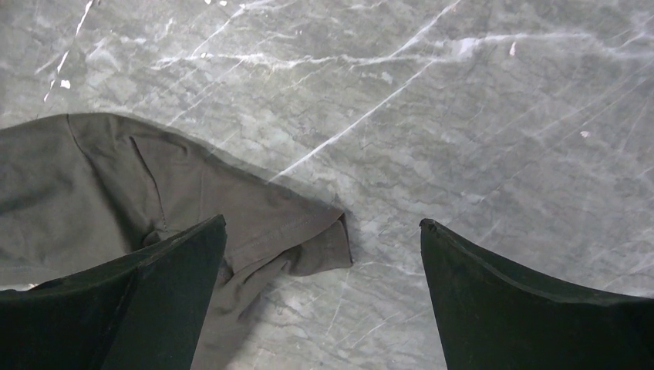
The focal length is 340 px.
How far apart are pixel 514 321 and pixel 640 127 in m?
0.241

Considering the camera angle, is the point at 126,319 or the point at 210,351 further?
the point at 210,351

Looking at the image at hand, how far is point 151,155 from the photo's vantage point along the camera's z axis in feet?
0.808

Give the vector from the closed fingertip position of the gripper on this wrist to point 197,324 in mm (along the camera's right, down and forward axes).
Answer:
(-43, 32, -29)

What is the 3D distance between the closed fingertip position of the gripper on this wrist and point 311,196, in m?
0.098

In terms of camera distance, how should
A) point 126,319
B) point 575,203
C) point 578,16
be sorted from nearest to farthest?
point 126,319 < point 578,16 < point 575,203

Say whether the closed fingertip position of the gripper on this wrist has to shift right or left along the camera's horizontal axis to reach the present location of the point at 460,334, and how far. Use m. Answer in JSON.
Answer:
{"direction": "right", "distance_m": 0.044}

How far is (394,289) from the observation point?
25.7 cm

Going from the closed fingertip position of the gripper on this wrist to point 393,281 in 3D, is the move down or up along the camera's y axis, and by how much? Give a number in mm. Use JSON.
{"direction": "down", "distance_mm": 57}

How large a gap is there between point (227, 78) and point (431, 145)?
150mm

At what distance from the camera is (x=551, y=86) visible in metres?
0.224

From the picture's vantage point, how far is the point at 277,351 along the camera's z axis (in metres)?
0.272

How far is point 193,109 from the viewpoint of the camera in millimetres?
239

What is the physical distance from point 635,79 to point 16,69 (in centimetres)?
43.2

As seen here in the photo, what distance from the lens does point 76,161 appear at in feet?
0.820

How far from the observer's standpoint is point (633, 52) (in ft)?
0.713

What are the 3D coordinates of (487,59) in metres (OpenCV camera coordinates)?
(0.104, -0.083, 0.223)

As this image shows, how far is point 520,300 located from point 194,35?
24.5 cm

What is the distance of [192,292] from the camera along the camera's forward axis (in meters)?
0.116

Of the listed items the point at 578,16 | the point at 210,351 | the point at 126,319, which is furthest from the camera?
the point at 210,351

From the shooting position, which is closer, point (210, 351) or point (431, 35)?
point (431, 35)

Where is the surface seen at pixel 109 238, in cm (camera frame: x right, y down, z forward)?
(-17.5, 4.3, 26.0)

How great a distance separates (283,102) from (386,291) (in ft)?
0.530

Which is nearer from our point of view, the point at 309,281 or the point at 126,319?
the point at 126,319

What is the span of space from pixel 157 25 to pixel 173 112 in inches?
2.35

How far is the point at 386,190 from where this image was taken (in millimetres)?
243

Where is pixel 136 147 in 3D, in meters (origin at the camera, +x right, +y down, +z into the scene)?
(-0.145, -0.026, 0.246)
